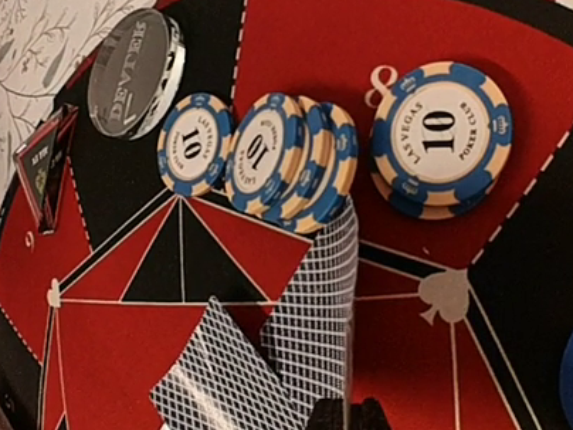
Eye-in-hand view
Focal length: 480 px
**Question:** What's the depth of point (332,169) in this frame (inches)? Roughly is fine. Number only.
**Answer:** 5

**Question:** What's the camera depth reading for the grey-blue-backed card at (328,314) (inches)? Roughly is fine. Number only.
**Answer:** 5

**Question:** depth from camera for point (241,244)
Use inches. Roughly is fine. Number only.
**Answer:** 7

